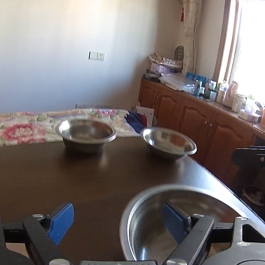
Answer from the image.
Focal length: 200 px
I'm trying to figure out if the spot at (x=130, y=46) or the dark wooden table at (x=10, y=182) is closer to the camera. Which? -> It looks like the dark wooden table at (x=10, y=182) is nearer.
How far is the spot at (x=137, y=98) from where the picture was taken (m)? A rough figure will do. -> The spot at (x=137, y=98) sits about 2.39 meters away.
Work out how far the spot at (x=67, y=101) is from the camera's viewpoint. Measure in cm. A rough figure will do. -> Looks like 203 centimeters.
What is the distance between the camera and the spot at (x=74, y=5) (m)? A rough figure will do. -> It's 1.65 meters away.
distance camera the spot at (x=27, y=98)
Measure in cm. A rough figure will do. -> It's roughly 181 centimeters from the lens.
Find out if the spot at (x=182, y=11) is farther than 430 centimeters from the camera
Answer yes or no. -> no
